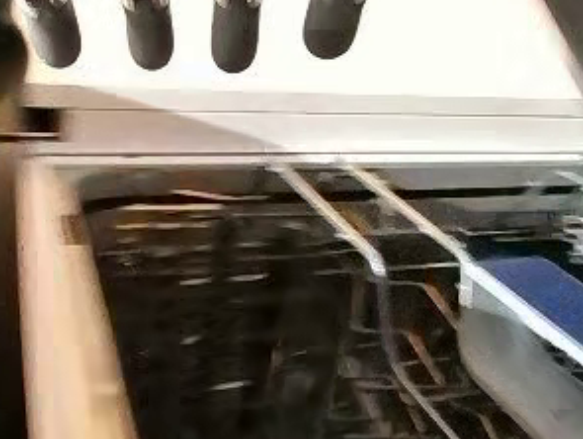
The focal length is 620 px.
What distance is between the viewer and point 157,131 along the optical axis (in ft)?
1.418

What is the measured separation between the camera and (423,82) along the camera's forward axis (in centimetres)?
51.4

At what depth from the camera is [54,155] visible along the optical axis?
0.398 m

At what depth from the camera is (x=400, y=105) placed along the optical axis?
1.667 ft

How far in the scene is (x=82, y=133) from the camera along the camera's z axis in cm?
41.1

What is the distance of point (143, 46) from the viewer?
0.588 ft

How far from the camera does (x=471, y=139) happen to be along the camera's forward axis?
1.739 feet

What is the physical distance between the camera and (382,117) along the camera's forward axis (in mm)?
503

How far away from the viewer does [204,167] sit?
0.442 m
